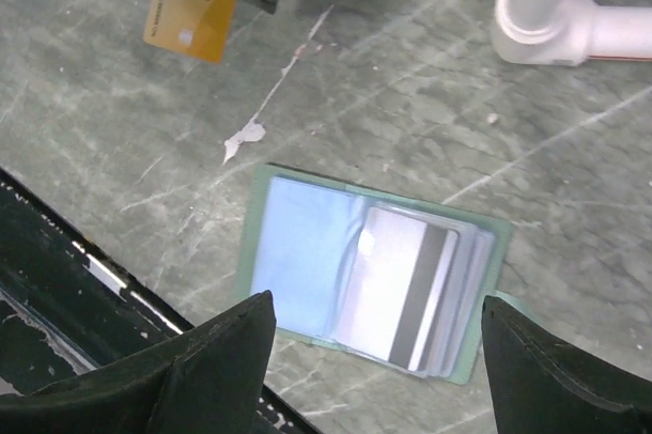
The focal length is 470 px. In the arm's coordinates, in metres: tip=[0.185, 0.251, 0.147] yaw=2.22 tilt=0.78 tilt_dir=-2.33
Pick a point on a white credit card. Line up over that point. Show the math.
White credit card: at (405, 248)
Spot straight below the gripper: (416, 258)
Error right in the image ≈ -0.007 m
Error up in the image ≈ 0.006 m
Image right, in the arm's axes = (cos(yaw), sin(yaw)) = (cos(2.22), sin(2.22)) = (-0.605, 0.797)
Image up, in the arm's axes = (-sin(yaw), cos(yaw)) = (-0.797, -0.605)
Move = error right · image right + error up · image up = -0.007 · (-0.605, 0.797) + 0.006 · (-0.797, -0.605) = (-0.001, -0.009) m
Target = tip + move = (0.185, 0.251) + (-0.001, -0.009) = (0.184, 0.242) m
Distance to move = √((-0.001)² + (-0.009)²) = 0.009 m
Lined up before moving (within 0.02 m)? 0.009 < 0.02, so yes
